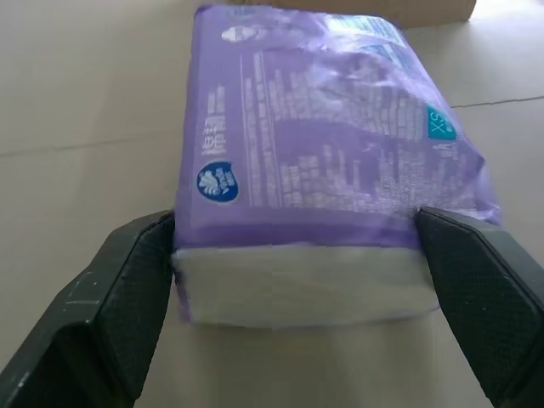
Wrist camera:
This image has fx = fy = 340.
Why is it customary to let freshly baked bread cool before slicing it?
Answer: Cooling allows the crumb to set, so the bread slices cleanly rather than becoming gummy.
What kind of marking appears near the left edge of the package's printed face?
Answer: There is a round blue emblem with a white design inside it.
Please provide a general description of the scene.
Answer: A purple and white plastic package lies on a pale, smooth surface between two dark gripper fingers. Part of a brown object, resembling cardboard, is visible behind it at the top of the view.
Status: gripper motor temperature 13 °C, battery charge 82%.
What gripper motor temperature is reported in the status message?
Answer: 13 °C
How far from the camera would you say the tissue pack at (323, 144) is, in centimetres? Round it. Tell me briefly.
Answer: Around 10 cm.
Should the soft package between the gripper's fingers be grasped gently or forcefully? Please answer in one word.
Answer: Gently
